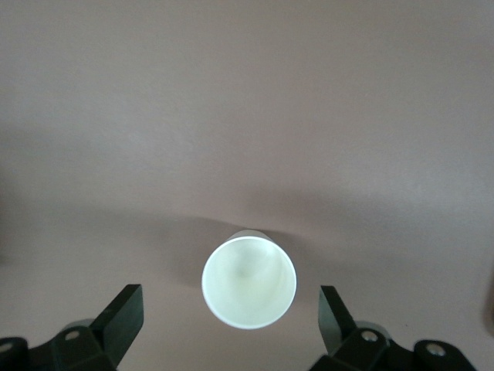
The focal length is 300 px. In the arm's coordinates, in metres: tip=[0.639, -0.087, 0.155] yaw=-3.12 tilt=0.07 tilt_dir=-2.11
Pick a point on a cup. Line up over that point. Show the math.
Cup: pixel (249, 277)
Where the gripper would land: (235, 242)
Error right in the picture: about 0.015 m
Error up in the picture: about -0.038 m
Picture right, in the arm's axes = (cos(yaw), sin(yaw)) = (cos(-3.12), sin(-3.12)) = (-1.000, -0.022)
Picture up, in the arm's axes = (-sin(yaw), cos(yaw)) = (0.022, -1.000)
Move = error right * picture right + error up * picture up = 0.015 * (-1.000, -0.022) + (-0.038) * (0.022, -1.000) = (-0.016, 0.038) m
Goal = tip + move = (0.639, -0.087) + (-0.016, 0.038) = (0.623, -0.049) m
Length of the move = sqrt((-0.016)^2 + 0.038^2) = 0.041 m
Lined up to begin with (within 0.02 m)? 0.041 >= 0.02, so no
